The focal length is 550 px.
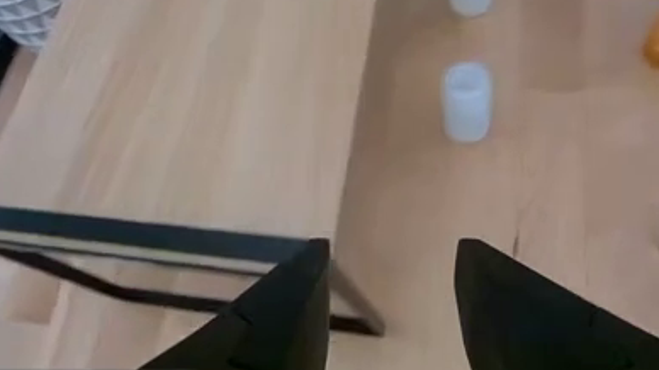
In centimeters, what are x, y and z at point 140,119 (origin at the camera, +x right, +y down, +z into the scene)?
(-9.8, -3.4, 28.5)

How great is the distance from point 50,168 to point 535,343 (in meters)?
0.274

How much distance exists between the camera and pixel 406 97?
0.425 metres

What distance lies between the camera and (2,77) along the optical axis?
0.532 metres

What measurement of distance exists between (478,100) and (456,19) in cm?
12.4

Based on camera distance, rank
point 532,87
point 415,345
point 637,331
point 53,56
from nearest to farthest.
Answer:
1. point 637,331
2. point 53,56
3. point 415,345
4. point 532,87

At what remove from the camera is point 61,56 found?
1.032 ft

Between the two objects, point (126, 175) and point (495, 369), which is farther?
point (126, 175)

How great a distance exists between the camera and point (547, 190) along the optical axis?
372 mm

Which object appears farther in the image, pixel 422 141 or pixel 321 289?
pixel 422 141

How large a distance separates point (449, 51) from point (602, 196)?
0.159 metres

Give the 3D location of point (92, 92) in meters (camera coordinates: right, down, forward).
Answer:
(-0.128, -0.050, 0.299)

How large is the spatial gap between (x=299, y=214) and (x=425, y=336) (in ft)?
0.511

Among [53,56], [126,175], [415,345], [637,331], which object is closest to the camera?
[637,331]

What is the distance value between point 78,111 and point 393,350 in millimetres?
235

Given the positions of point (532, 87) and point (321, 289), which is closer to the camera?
point (321, 289)

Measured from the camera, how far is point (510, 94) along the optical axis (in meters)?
0.407

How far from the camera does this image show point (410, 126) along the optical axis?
0.414 metres

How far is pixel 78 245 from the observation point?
23.9 centimetres

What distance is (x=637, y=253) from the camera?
13.51 inches

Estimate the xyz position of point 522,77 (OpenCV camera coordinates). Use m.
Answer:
(0.146, -0.081, 0.410)

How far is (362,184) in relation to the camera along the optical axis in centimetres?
40.4

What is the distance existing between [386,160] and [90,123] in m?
0.205
